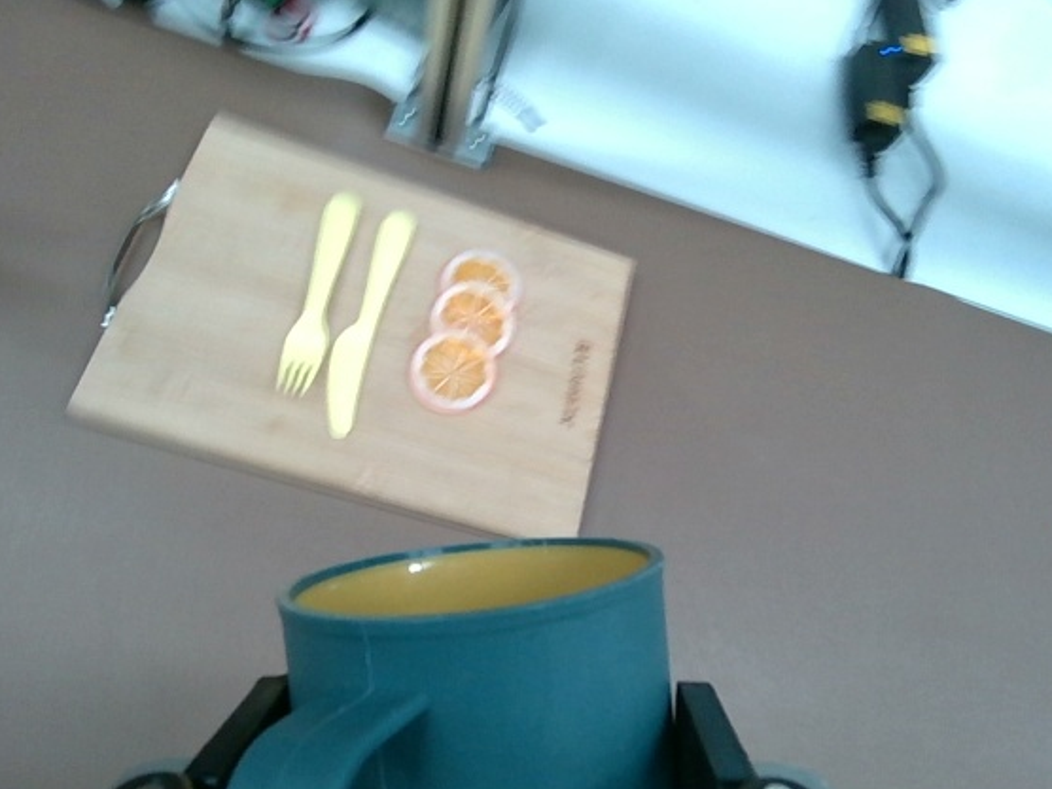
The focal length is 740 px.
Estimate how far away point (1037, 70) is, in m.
0.833
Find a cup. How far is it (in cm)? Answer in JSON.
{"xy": [470, 750], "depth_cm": 10.9}
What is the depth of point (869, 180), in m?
0.707
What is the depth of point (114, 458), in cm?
45.4
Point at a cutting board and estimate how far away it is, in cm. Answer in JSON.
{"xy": [182, 366], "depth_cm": 46.7}
